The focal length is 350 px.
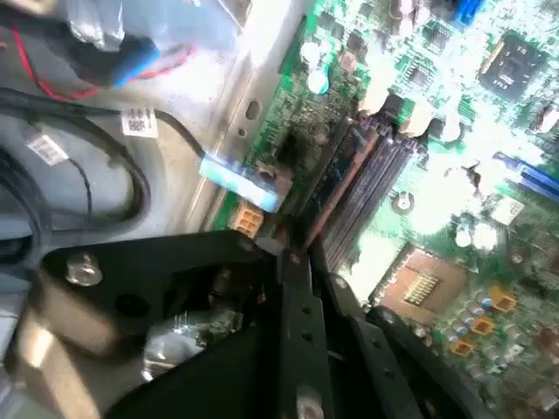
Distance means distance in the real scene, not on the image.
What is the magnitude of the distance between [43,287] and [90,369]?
0.018m

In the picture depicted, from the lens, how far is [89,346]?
0.211 ft

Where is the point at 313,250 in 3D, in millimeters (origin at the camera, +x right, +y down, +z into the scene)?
(12, 15, 125)

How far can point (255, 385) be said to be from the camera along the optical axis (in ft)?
0.213

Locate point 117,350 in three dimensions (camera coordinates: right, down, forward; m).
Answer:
(-0.030, 0.027, 0.064)

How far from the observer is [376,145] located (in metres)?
0.130

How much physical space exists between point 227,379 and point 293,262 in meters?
0.052

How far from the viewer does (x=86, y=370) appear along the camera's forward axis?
0.064 meters

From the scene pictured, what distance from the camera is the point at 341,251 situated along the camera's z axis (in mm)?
132

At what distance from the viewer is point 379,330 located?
85 mm

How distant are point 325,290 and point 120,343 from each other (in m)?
0.059

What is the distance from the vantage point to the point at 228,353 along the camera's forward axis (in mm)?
71

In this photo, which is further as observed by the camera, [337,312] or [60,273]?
[337,312]

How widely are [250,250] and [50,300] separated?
2.14 inches

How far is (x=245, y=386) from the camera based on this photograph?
2.52 inches

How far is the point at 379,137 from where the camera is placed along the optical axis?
13.0 centimetres

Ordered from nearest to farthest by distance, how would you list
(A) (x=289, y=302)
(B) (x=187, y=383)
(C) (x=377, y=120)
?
(B) (x=187, y=383), (A) (x=289, y=302), (C) (x=377, y=120)

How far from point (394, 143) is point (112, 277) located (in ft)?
0.348

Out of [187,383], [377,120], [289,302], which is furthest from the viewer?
[377,120]

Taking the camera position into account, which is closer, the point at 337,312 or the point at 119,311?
the point at 119,311

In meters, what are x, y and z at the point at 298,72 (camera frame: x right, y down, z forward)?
(0.008, -0.055, 0.139)

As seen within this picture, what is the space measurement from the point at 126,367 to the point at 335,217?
8.7 centimetres
